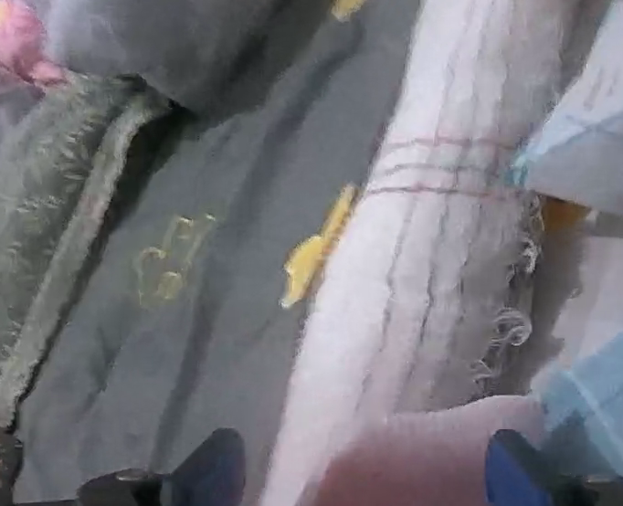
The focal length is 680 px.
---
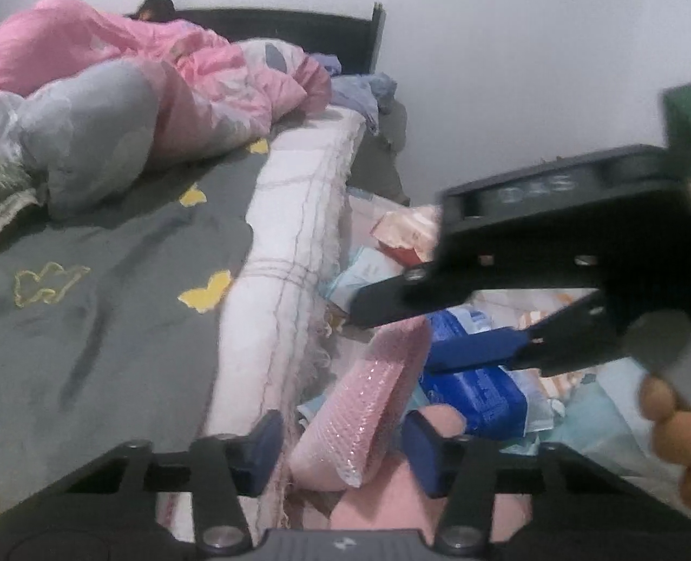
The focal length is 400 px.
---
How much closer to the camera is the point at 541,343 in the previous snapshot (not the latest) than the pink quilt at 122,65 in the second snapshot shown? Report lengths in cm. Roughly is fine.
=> 14 cm
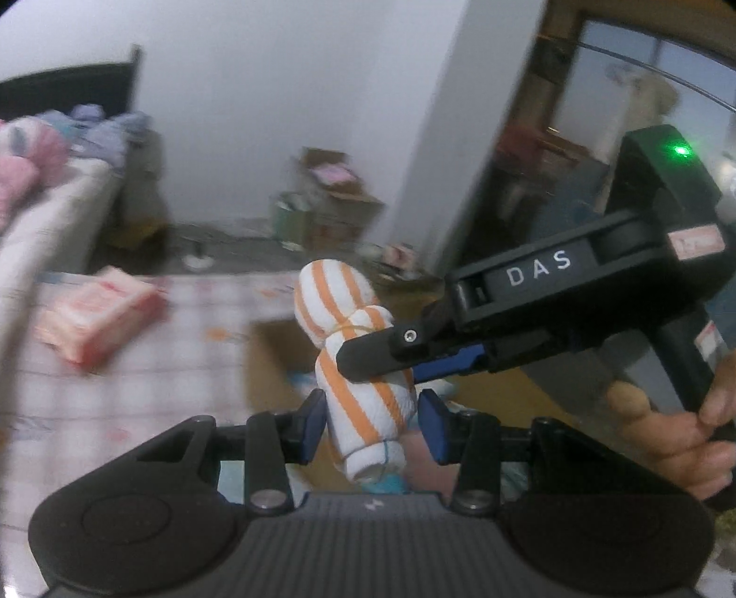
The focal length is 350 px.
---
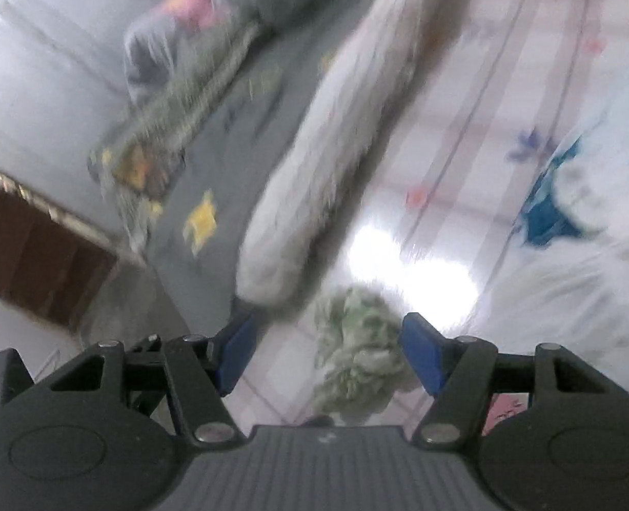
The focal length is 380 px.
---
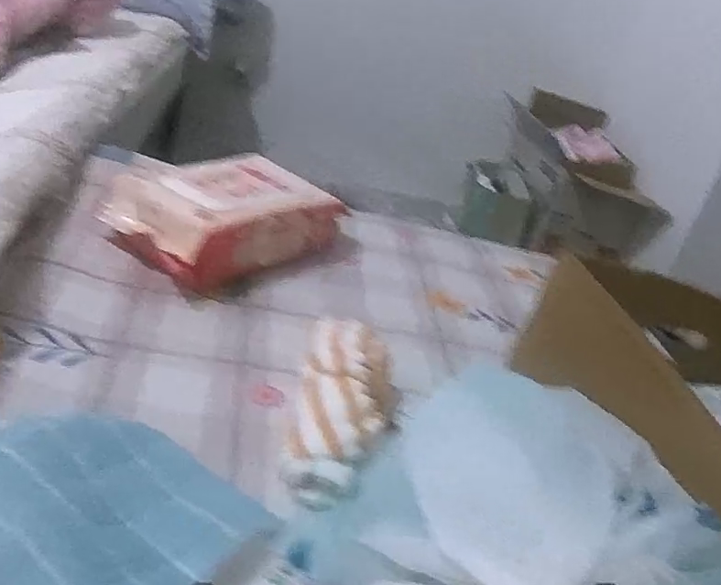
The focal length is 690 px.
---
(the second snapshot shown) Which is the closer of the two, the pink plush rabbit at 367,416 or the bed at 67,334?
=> The pink plush rabbit
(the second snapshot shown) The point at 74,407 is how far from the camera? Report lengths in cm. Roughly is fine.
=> 18 cm
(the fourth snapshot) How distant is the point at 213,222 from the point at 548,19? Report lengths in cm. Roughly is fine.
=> 41 cm
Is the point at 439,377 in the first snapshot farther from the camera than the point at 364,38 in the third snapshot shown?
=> Nope
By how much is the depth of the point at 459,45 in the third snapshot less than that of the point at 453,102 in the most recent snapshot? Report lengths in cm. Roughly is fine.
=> 74 cm
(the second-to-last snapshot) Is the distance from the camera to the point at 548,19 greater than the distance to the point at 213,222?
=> Nope
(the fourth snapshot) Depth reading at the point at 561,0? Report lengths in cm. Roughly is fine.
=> 25 cm
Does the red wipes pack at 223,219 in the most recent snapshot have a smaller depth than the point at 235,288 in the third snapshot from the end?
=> Yep
